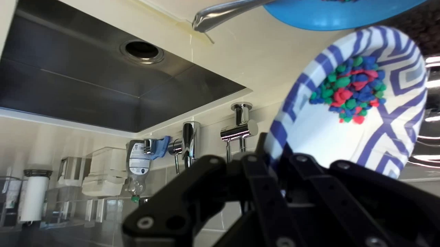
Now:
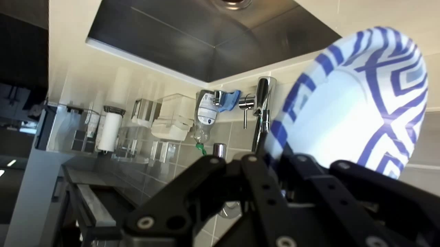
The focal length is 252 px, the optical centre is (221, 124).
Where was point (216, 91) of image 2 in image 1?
[146, 140]
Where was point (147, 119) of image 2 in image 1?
[76, 178]
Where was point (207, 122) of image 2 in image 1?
[141, 172]
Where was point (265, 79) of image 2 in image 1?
[189, 124]
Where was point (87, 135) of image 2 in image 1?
[6, 206]
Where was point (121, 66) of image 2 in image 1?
[36, 128]
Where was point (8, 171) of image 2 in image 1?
out of view
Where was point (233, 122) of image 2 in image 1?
[168, 168]
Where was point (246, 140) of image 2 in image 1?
hidden
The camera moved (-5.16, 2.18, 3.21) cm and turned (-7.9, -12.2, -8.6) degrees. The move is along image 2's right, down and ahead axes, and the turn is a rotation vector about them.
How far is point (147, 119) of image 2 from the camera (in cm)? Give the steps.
Same point in image 1: (76, 178)
Lens distortion: small
Corrected for the turn = (76, 178) rotated by (7.9, 12.2, 8.6) degrees = (139, 123)
Shift in x = 139 - 147 = -8 px, too small to triangulate
Depth: about 131.9 cm
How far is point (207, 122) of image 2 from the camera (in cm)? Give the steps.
Same point in image 1: (141, 172)
Lens distortion: small
Corrected for the turn = (141, 172) rotated by (7.9, 12.2, 8.6) degrees = (194, 128)
Shift in x = 194 - 207 = -13 px
Pixels from centre = 194 - 221 = -27 px
Depth = (focal length * move right - pixels from centre * move ahead) / shift = (252 * (-5.16) - (-27) * 3.21) / (-13) = (-1300.32 - (-86.67)) / (-13) = -1213.65 / (-13) = 93.4 cm
